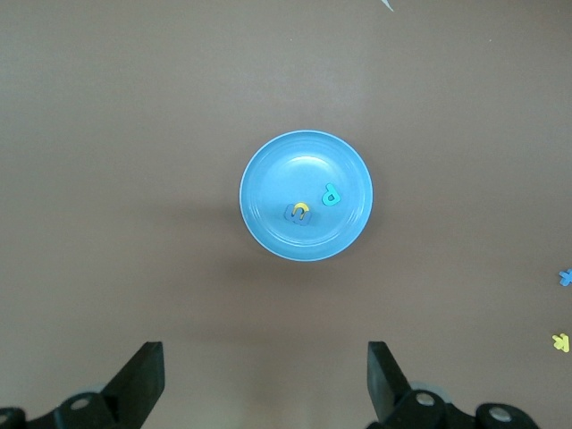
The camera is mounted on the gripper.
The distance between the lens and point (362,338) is 59.0 cm.
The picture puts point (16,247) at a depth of 54.6 cm.
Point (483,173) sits 53.4 cm from the camera.
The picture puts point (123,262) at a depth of 55.4 cm.
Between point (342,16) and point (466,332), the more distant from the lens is point (466,332).
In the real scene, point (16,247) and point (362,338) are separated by 58.3 cm, point to point.
